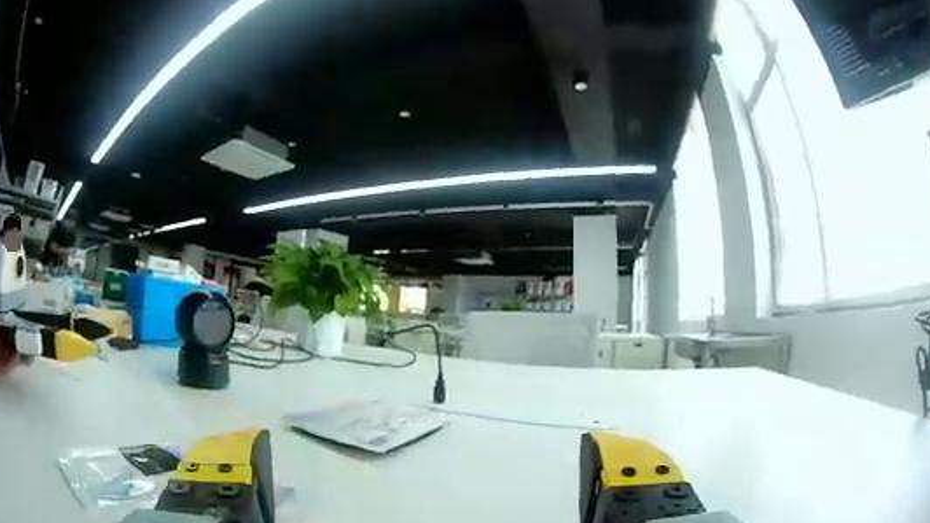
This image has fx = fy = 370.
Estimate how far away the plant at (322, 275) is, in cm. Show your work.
Real size: about 19.5 cm
Endpoints: (322, 242), (324, 315)
Size in the image = sqrt((324 - 322)^2 + (315 - 242)^2) = 73 px
Depth = focal length * real size / size in the image = 370 * 19.5 / 73 = 98.8 cm
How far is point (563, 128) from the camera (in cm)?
326.2
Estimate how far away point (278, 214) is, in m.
5.303
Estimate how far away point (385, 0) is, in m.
2.017
